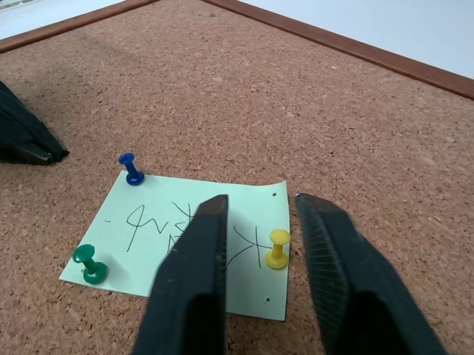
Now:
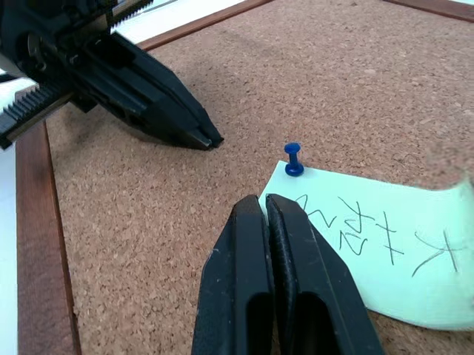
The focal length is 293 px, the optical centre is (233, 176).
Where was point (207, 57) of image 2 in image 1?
[61, 65]
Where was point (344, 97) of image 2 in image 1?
[191, 104]
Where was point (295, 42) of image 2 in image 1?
[154, 50]
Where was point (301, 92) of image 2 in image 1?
[152, 101]
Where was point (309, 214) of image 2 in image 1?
[143, 224]
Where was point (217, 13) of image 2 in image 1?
[77, 18]
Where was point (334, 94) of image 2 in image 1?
[183, 101]
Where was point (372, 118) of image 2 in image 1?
[213, 123]
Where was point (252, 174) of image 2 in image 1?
[94, 186]
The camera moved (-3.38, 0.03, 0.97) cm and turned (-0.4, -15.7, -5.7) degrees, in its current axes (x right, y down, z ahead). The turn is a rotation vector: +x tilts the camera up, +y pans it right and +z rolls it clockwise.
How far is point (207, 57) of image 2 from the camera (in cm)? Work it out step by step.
In image 1: (61, 65)
Lens distortion: small
Without the rotation = (61, 65) rotated by (0.4, 15.7, 5.7) degrees = (166, 63)
Shift in x = 166 − 207 = -41 px
Pixels from centre = 166 − 233 = -67 px
Depth = (focal length × move right − pixels from centre × move ahead) / shift = (293 × (-3.38) − (-67) × 0.97) / (-41) = (-990.34 − (-64.99)) / (-41) = -925.35 / (-41) = 22.6 cm
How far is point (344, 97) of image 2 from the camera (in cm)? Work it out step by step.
In image 1: (191, 104)
Lens distortion: small
Without the rotation = (191, 104) rotated by (0.4, 15.7, 5.7) degrees = (279, 102)
Shift in x = 279 − 344 = -65 px
Pixels from centre = 279 − 233 = 46 px
Depth = (focal length × move right − pixels from centre × move ahead) / shift = (293 × (-3.38) − 46 × 0.97) / (-65) = (-990.34 − 44.62) / (-65) = -1034.96 / (-65) = 15.9 cm
